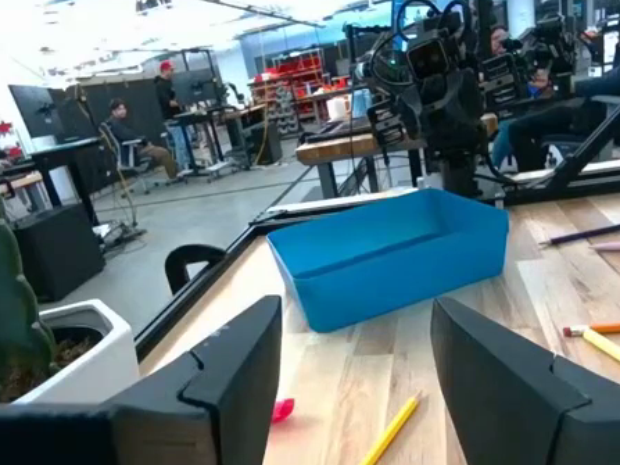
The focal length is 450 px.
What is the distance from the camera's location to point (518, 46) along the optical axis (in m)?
0.551

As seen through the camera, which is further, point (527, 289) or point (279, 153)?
point (279, 153)

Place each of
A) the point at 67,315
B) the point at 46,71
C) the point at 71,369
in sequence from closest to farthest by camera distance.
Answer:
the point at 71,369
the point at 67,315
the point at 46,71

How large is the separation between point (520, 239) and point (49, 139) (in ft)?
14.928

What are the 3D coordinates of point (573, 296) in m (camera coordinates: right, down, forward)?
(0.259, 0.063, 0.430)

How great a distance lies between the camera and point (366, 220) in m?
0.633

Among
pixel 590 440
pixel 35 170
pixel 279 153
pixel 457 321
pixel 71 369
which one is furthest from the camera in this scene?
pixel 279 153

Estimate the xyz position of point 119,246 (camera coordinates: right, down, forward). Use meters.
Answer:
(-1.790, 0.132, 4.283)

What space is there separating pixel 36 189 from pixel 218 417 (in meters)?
4.473

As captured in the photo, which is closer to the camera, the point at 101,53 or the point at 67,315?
the point at 67,315

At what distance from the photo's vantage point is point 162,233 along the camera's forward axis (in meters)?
4.333

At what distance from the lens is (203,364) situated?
0.071 metres

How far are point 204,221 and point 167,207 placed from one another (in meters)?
0.963

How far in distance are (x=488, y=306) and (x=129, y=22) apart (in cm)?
532.6

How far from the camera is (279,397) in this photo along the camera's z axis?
38.9 cm

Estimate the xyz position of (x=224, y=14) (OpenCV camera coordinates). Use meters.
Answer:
(-0.920, -2.341, 4.886)

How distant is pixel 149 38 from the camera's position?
4.896 m

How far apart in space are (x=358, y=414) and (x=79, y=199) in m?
4.499

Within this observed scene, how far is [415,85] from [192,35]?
4.976m

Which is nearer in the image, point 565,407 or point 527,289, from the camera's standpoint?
point 565,407

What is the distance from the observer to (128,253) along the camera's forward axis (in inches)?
157.42

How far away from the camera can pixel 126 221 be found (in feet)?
15.441

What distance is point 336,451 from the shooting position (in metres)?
0.319
